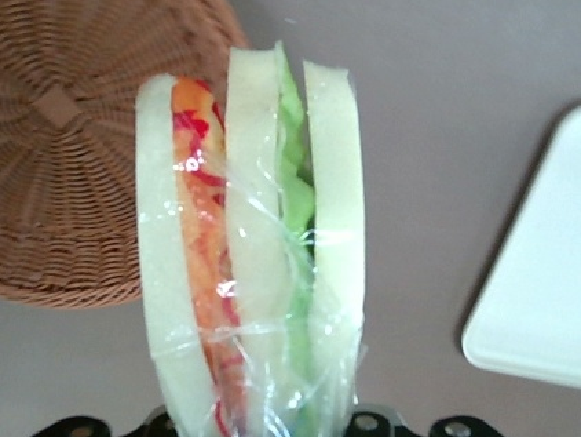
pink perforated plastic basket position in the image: No pink perforated plastic basket in view.
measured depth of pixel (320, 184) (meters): 0.109
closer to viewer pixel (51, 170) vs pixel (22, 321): pixel (51, 170)
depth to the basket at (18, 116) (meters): 0.400
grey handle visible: 0.
